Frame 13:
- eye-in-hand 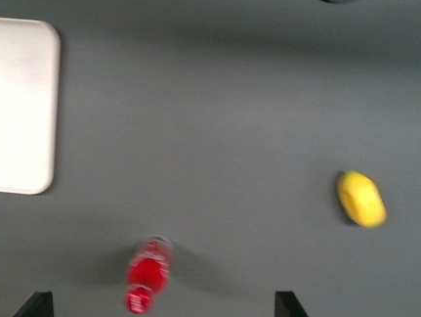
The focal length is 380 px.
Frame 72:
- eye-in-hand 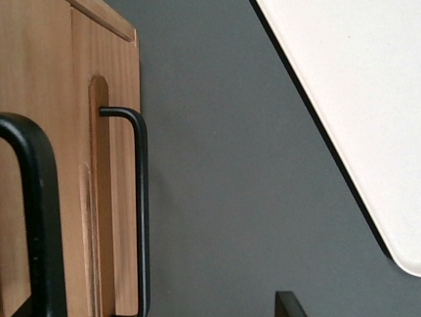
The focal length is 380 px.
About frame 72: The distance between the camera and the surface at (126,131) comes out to 317 millimeters.
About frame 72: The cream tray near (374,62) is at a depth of 372 millimeters.
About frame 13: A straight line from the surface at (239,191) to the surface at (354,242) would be 206 millimeters long.
